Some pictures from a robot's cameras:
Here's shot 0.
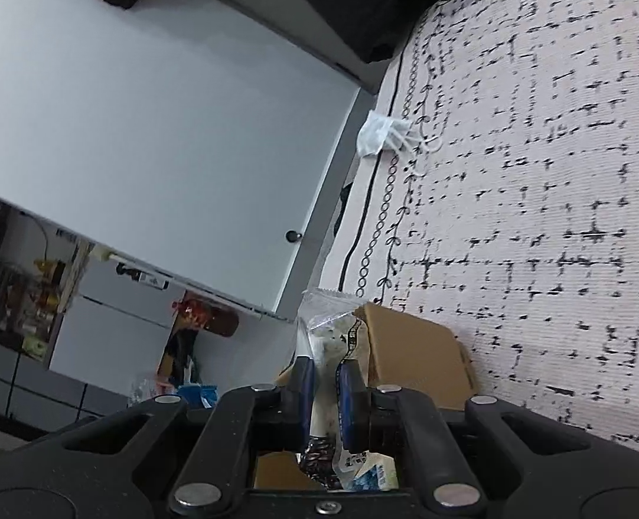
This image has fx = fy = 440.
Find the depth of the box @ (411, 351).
24.5cm
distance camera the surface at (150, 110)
124.6cm
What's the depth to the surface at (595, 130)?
25.1cm
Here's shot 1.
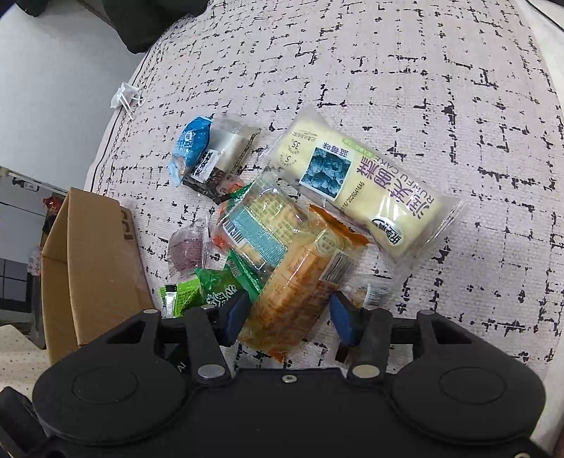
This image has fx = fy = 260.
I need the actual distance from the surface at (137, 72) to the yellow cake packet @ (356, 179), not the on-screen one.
53.4cm
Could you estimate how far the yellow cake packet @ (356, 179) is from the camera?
14.3cm
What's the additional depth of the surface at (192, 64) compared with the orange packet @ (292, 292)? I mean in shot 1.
17.9cm
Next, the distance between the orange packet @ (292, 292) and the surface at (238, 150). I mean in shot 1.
13.6cm
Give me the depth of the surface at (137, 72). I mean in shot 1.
40.4cm
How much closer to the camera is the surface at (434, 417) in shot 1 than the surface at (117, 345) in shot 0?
227.3cm
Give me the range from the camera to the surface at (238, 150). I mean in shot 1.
21.1cm
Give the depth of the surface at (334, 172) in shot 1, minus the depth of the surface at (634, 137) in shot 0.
-7.0cm
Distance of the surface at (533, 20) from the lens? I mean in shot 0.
32.7cm
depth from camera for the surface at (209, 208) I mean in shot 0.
135.3cm
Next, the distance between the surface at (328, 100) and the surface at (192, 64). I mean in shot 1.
24.6cm
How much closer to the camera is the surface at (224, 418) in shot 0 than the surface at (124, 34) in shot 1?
28.1cm
